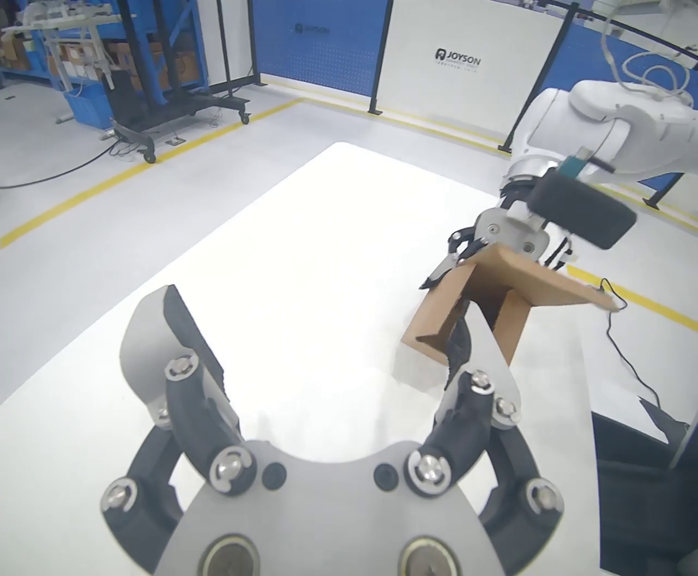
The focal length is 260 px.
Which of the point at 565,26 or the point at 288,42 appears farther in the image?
the point at 288,42

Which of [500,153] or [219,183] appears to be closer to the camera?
[219,183]

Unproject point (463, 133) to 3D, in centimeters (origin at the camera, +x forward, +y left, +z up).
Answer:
(267.9, -137.5, 168.7)

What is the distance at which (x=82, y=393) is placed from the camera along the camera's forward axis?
0.240 metres

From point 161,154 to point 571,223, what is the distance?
240.6 centimetres

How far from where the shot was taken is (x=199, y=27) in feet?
7.440

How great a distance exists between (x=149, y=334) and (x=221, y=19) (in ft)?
11.278

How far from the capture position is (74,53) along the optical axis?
189.2cm

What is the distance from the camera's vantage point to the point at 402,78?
2.563m

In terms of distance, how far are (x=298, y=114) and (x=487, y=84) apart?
6.003 ft

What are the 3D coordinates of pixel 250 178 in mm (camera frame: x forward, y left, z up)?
(1746, 563, 776)

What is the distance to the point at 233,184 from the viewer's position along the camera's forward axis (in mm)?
1674

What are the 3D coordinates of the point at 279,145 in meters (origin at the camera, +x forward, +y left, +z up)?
(2.108, 0.442, 1.204)

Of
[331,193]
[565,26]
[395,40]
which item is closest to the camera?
[331,193]

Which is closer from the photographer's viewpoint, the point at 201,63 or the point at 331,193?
the point at 331,193

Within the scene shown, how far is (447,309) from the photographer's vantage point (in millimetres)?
221

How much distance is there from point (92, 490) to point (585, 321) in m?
1.757

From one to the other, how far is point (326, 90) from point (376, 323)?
353.9 centimetres

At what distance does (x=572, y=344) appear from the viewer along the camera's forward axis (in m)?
0.377

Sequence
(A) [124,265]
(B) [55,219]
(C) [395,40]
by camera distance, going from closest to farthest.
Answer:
(A) [124,265], (B) [55,219], (C) [395,40]

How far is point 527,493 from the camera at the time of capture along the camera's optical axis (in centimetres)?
6.2

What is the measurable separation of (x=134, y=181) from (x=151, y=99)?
2.917 ft

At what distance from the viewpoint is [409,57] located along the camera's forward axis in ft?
7.902
